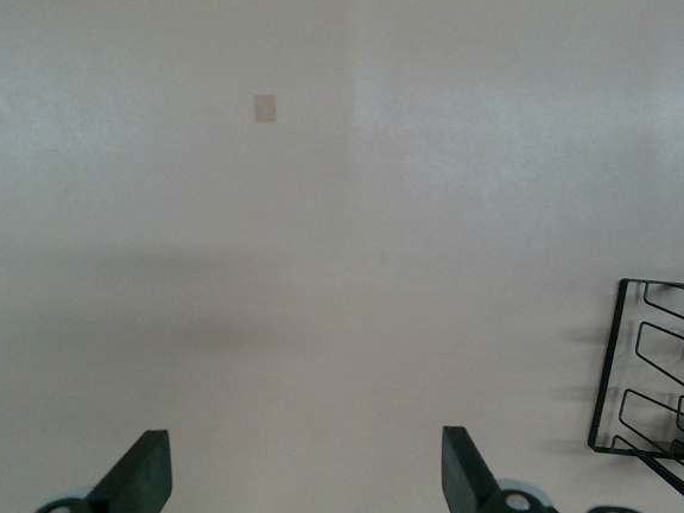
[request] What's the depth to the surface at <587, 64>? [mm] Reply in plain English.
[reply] Relative to the camera, the surface at <587, 64> sits at a depth of 528 mm.
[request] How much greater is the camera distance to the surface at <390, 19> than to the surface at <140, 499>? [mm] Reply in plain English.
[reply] Relative to the camera, the surface at <390, 19> is deeper than the surface at <140, 499> by 390 mm.
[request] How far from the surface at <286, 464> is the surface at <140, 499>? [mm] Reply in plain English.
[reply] The 3D distance between the surface at <140, 499> and the surface at <286, 464> comes to 509 mm.
